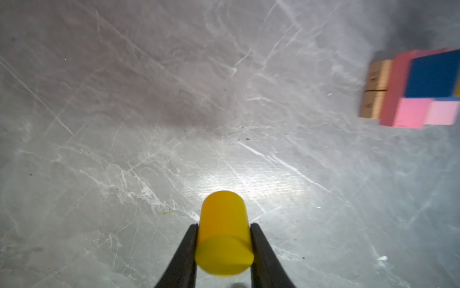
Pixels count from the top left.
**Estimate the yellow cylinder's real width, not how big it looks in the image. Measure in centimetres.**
2.6

